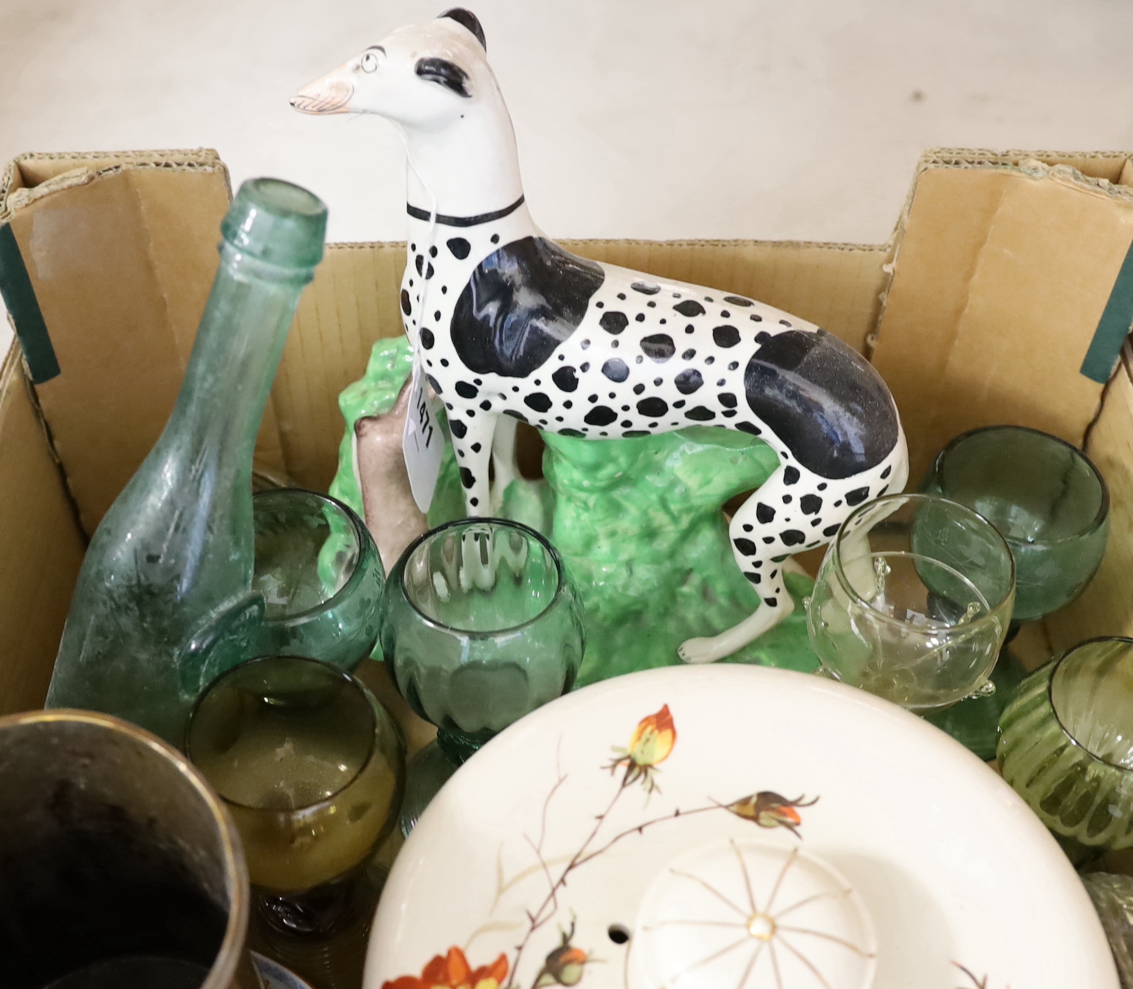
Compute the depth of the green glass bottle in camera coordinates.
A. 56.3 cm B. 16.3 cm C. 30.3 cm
A.

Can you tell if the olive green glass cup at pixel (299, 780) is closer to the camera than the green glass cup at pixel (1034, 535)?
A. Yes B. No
A.

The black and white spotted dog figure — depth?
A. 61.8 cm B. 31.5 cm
A.

